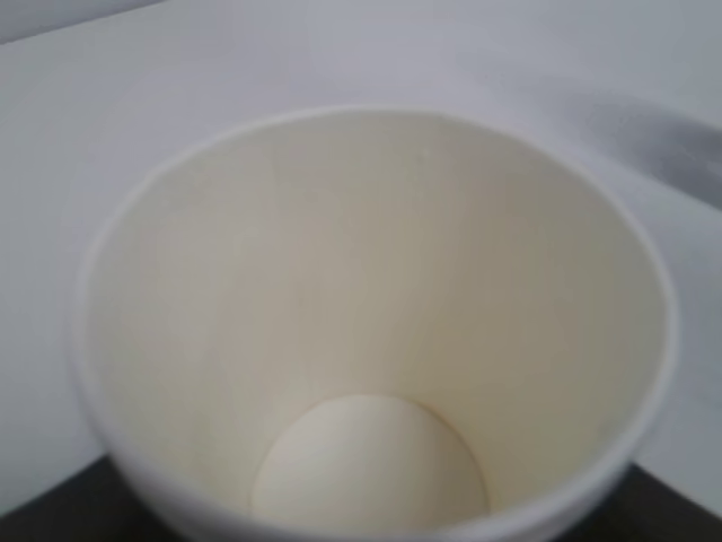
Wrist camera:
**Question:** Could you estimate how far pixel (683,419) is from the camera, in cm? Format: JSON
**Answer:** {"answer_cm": 14.1}

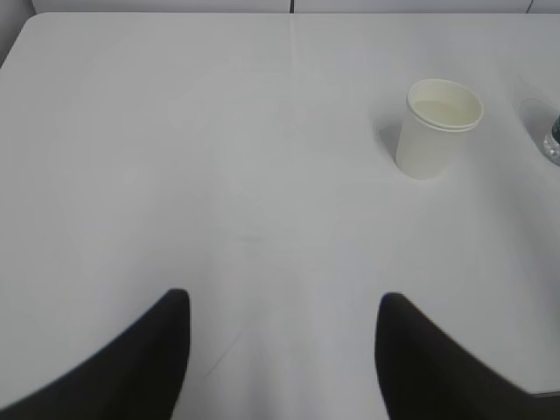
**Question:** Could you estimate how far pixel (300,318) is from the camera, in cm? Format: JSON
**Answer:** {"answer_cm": 35.1}

